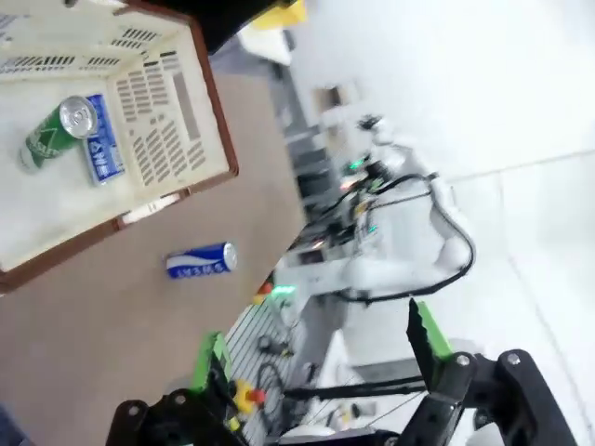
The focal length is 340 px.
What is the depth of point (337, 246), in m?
3.27
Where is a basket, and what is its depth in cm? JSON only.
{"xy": [172, 111], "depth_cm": 47.4}
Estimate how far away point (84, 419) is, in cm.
34.1
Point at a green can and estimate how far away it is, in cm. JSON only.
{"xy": [55, 132], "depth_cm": 28.0}
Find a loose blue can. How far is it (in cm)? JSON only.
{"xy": [200, 260], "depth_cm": 55.1}
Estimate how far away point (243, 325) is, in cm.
103.0
